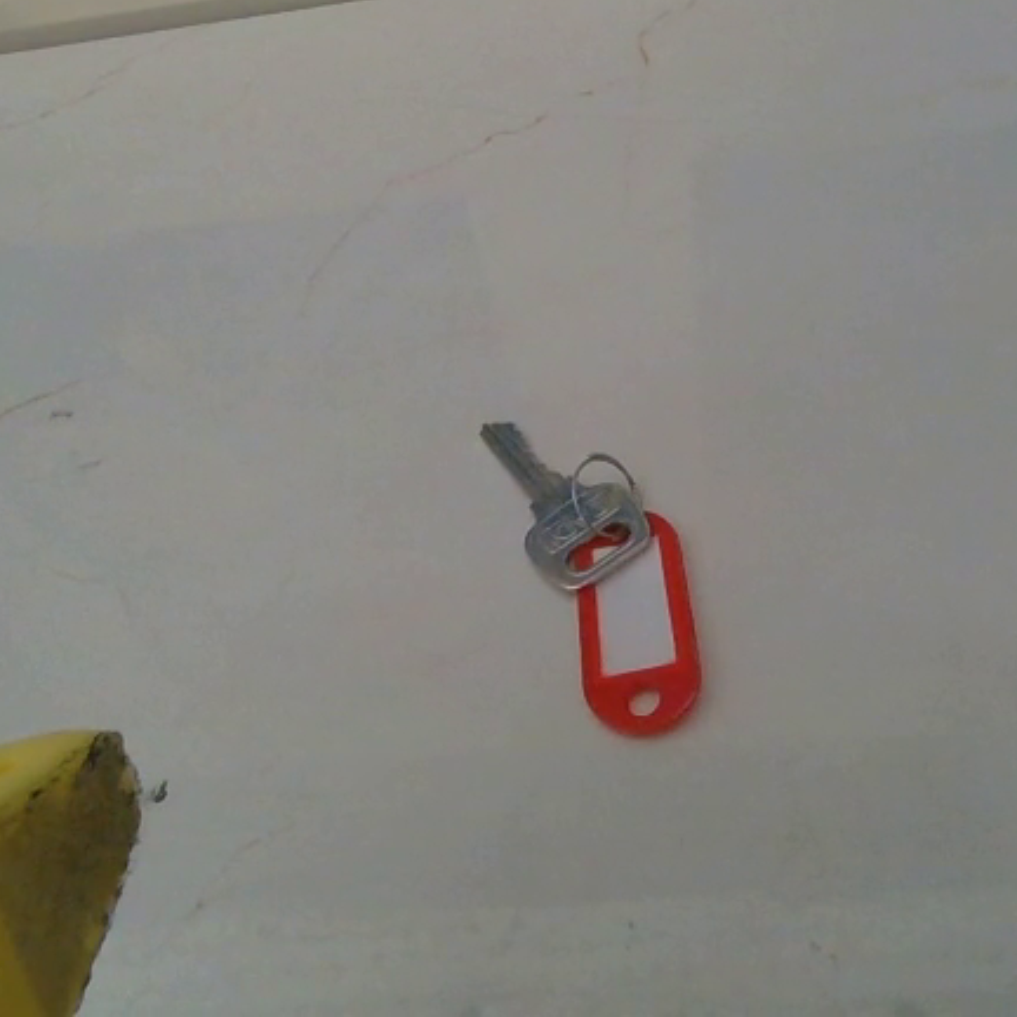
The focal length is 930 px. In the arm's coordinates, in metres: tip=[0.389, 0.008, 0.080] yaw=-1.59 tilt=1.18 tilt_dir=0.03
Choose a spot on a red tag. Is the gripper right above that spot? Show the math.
Red tag: at (615, 596)
Where the gripper would land: (639, 945)
Error right in the picture ≈ -0.002 m
Error up in the picture ≈ 0.063 m
Picture right, in the arm's axes = (cos(yaw), sin(yaw)) = (cos(-1.59), sin(-1.59)) = (-0.019, -1.000)
Picture up, in the arm's axes = (-sin(yaw), cos(yaw)) = (1.000, -0.019)
Move = error right · picture right + error up · picture up = -0.002 · (-0.019, -1.000) + 0.063 · (1.000, -0.019) = (0.063, 0.001) m
Goal = tip + move = (0.389, 0.008) + (0.063, 0.001) = (0.452, 0.009) m
Distance to move = √(0.063² + 0.001²) = 0.063 m
Lined up (within 0.02 m)? 0.063 ≥ 0.02, so no
